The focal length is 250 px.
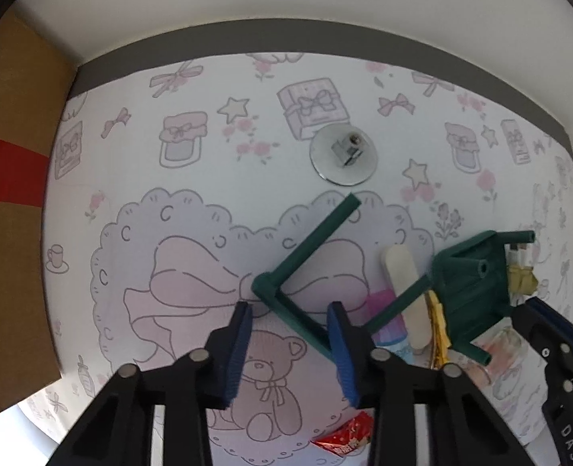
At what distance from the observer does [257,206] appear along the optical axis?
0.14 metres

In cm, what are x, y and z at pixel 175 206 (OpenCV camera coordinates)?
(-6.6, -1.7, 13.7)

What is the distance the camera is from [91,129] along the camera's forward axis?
138mm

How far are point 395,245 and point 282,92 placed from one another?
0.12 meters

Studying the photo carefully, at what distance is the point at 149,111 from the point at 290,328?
171 mm

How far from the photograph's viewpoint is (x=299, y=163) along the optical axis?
0.14m

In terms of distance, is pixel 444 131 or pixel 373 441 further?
pixel 444 131

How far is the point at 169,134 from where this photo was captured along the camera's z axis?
0.459 ft

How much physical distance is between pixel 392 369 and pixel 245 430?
123 millimetres

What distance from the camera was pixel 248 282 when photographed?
13.2 cm

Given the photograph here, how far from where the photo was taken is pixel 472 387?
49 millimetres

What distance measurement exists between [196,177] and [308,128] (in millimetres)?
73

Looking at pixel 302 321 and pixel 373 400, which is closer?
pixel 373 400

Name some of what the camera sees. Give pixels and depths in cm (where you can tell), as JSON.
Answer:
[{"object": "silver disc", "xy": [342, 156], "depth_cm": 13.5}, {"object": "red wrapper", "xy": [344, 436]}, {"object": "pale flat stick", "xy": [401, 265], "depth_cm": 12.7}]

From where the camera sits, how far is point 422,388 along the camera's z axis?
58mm

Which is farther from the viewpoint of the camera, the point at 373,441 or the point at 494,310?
the point at 494,310

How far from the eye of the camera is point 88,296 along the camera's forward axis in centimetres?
13.1

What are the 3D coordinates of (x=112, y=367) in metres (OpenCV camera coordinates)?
(-0.128, 0.094, 0.127)
